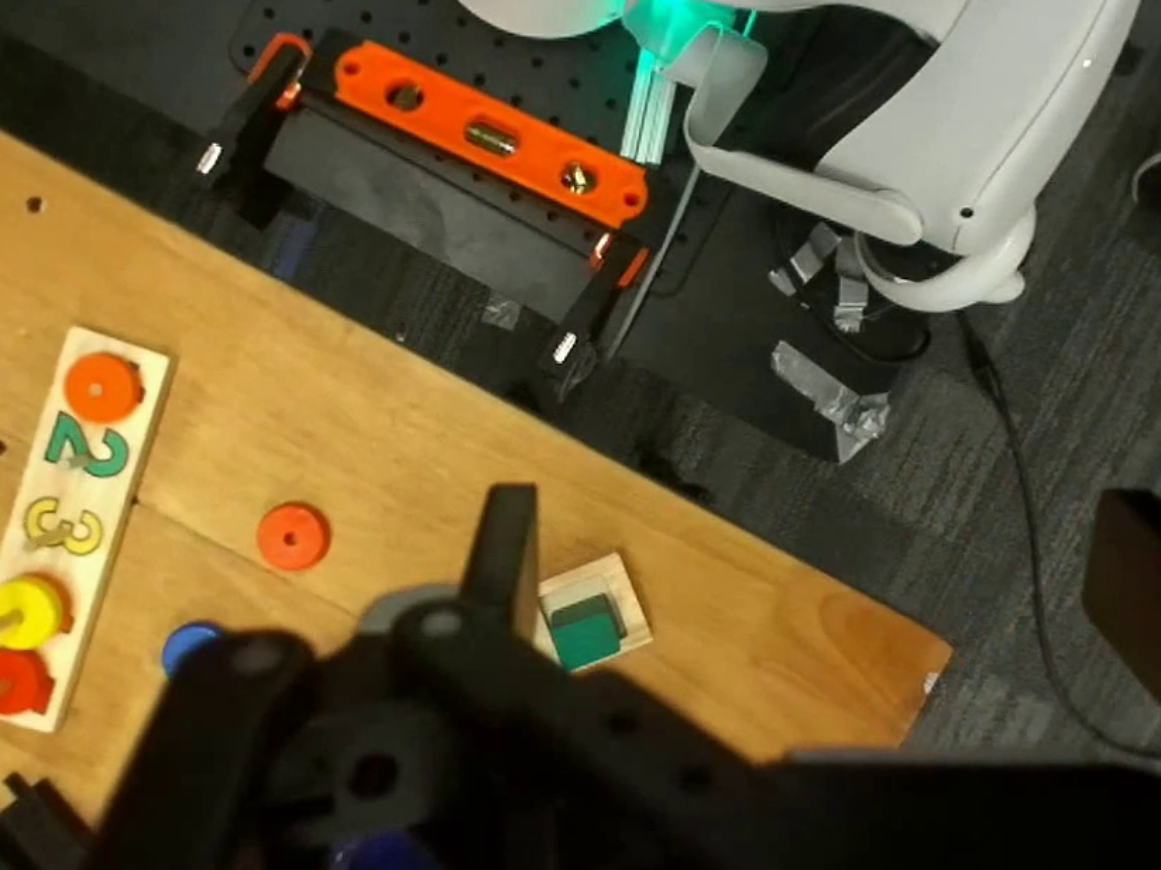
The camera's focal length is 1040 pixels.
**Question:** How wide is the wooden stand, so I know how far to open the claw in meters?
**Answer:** 0.06

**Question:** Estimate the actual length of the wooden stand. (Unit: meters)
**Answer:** 0.21

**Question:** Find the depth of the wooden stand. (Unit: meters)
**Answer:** 0.55

